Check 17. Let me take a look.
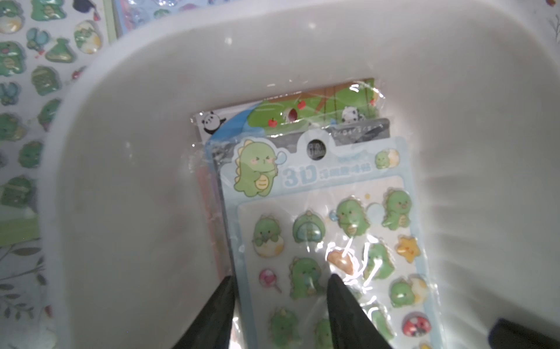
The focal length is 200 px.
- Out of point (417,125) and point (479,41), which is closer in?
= point (479,41)
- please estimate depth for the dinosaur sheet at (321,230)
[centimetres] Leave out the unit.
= 8.3
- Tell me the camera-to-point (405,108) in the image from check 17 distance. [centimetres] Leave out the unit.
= 9.5
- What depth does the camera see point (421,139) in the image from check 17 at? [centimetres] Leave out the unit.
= 9.8
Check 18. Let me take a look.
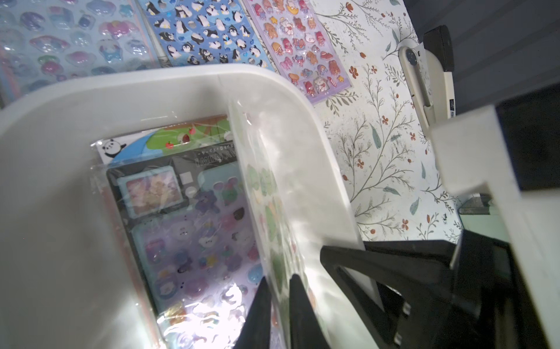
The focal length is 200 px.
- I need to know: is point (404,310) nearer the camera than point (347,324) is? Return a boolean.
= true
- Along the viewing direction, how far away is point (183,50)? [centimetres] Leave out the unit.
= 17.7
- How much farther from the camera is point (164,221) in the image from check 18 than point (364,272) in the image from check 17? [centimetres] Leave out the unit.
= 4.4
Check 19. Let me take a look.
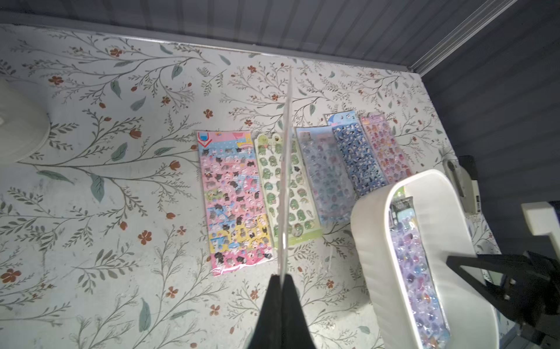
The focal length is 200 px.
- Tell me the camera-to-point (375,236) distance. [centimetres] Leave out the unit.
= 22.3
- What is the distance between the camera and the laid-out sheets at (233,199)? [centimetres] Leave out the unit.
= 32.8
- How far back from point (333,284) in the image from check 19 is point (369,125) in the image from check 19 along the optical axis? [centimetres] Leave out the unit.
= 15.5
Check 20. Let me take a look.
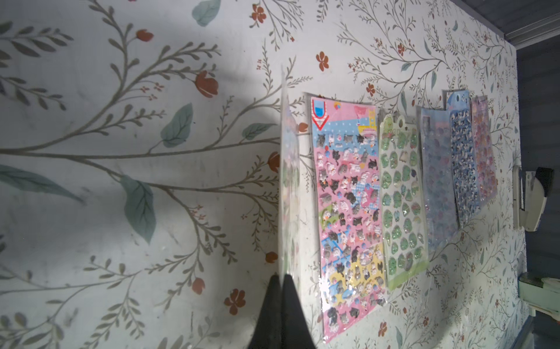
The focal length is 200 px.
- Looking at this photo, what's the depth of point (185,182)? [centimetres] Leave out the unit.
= 13.1
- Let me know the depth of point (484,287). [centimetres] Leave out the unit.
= 38.7
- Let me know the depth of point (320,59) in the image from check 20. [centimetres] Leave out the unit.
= 19.0
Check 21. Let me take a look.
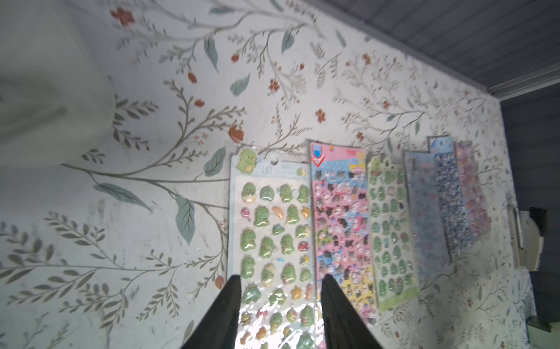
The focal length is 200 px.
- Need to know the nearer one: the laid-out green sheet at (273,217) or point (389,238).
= laid-out green sheet at (273,217)
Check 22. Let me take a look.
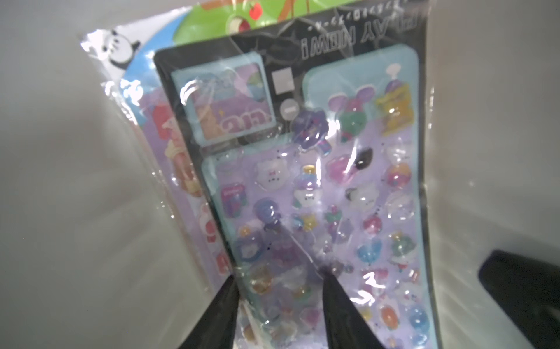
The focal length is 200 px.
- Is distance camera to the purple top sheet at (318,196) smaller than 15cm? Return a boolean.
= true
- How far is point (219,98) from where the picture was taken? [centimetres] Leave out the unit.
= 7.0
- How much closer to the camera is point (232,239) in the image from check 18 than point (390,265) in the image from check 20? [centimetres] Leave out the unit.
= 9.3
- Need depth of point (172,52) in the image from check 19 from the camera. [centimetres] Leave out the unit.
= 36.8
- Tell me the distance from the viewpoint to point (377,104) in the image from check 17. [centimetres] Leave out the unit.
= 9.3
